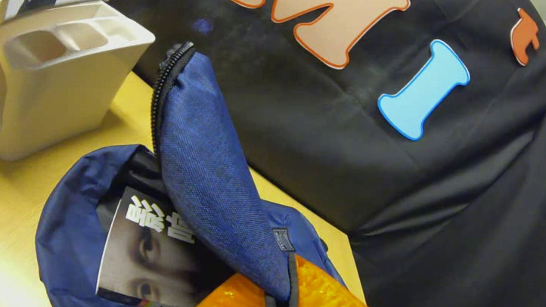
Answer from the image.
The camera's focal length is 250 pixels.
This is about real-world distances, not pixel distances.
How far apart, point to point, are point column 294, row 54 and point column 432, row 236? A rough figure will do. Answer: 0.88 m.
Measure the straight-line distance from point column 243, row 65 to point column 271, row 30. A rough figure will do. Answer: 0.11 m.
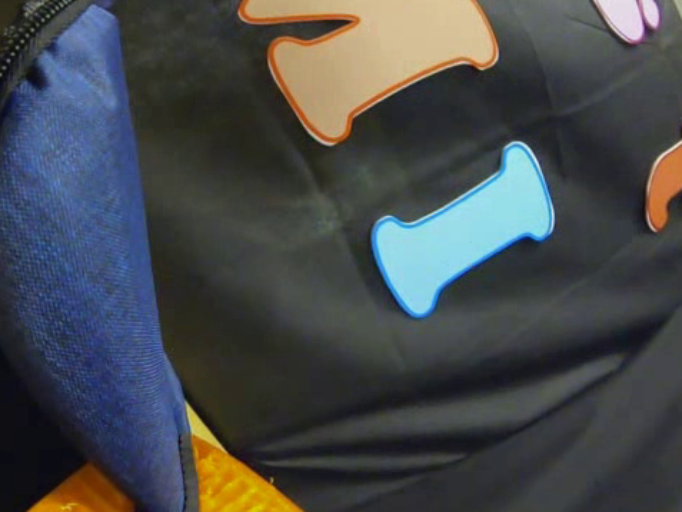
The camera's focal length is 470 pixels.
How far apart, point to point, are point column 333, row 182 and point column 554, row 372? A rough figure will do. Answer: 0.65 m.
Measure the straight-line distance from point column 346, row 219 to point column 315, row 30. A rough figure will do. Answer: 0.26 m.
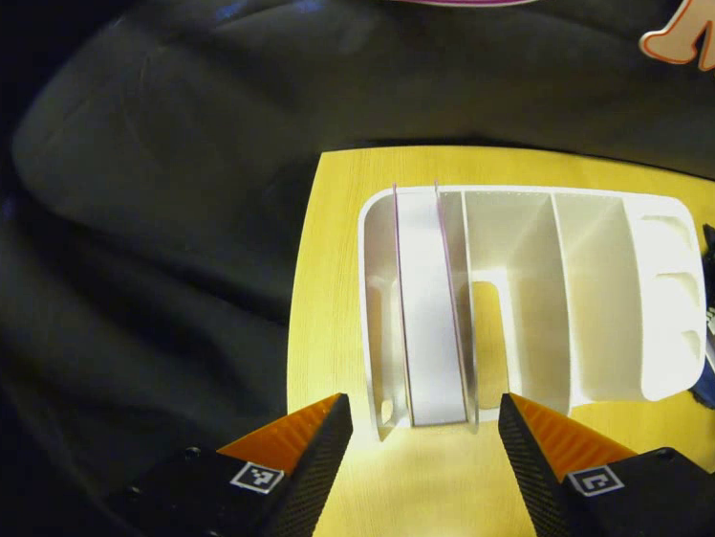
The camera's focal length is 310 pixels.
How far apart, point to point, are point column 187, row 361 and point column 652, row 356? A rough figure will do. Answer: 0.73 m.
Measure the straight-line distance from point column 210, row 143 to point column 226, row 156. A rough figure will do. Answer: 0.04 m.
